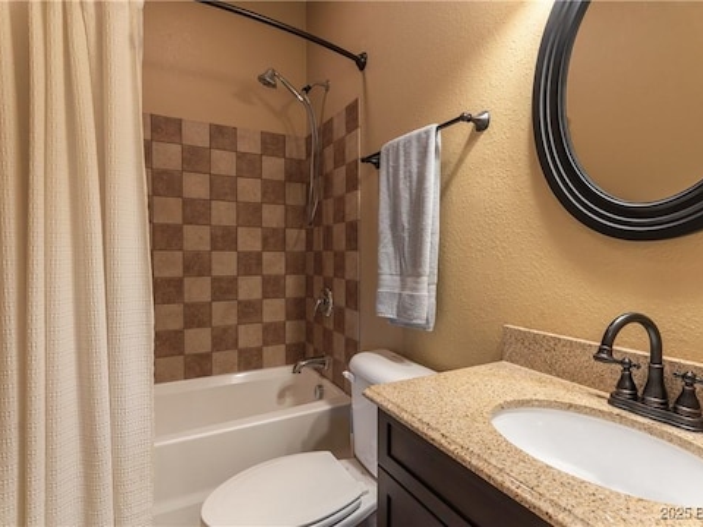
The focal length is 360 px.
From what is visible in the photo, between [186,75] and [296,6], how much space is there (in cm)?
82

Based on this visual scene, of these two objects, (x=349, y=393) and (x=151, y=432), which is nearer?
(x=151, y=432)

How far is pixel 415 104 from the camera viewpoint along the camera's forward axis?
1354 mm

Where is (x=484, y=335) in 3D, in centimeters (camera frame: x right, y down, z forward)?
(39, 21, 105)

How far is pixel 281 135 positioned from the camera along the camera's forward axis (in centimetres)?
221

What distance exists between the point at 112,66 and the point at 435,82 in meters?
0.96

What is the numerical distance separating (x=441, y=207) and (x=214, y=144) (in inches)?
56.1

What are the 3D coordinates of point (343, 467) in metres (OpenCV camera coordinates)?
(-0.03, 0.70, 1.25)

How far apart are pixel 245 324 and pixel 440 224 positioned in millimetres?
1381

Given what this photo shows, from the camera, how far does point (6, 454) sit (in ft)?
2.89

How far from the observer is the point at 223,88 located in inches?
81.5

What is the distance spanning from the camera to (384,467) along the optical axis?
2.51ft

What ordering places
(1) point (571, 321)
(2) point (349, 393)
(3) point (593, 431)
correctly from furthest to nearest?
(2) point (349, 393), (1) point (571, 321), (3) point (593, 431)

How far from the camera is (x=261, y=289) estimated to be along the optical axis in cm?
216

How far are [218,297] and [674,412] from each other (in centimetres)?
196

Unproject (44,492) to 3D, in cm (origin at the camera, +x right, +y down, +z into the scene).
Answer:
(-74, 55, 91)

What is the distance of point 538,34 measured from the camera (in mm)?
907

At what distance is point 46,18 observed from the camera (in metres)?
0.92

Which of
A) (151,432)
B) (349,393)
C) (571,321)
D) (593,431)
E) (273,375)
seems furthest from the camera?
(273,375)

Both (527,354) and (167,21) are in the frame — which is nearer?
(527,354)

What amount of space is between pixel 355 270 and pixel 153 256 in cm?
107

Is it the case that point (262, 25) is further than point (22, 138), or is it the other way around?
point (262, 25)

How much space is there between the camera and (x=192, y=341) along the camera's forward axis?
2012mm
